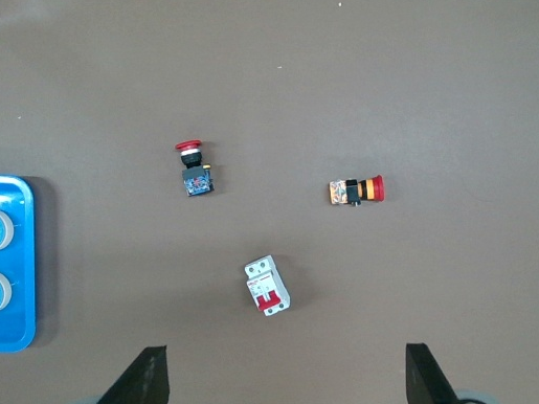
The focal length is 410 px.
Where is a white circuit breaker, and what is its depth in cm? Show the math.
Position in the image: (270, 294)
Edges: (255, 261), (277, 311)
Size in pixels = √((277 − 255)² + (311 − 261)²) = 55 px
Actual size ≈ 7.7 cm
Distance = focal length × actual size ÷ size in pixels = 410 × 7.7 ÷ 55 = 57.4 cm
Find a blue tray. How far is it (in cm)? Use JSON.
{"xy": [7, 329], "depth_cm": 62.3}
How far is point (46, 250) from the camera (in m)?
0.621
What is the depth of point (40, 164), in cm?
61.5
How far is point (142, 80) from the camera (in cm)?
60.6
